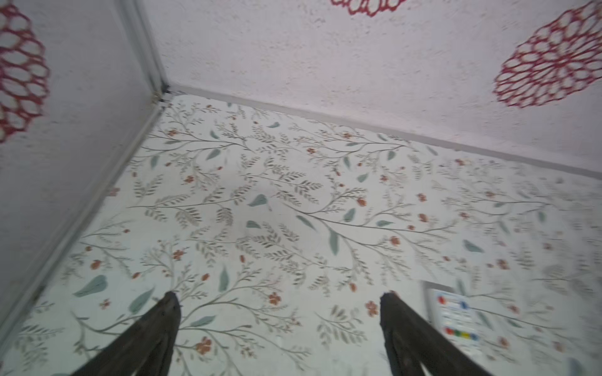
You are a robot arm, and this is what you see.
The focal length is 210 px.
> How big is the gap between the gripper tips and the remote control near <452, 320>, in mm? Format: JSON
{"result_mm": 313}
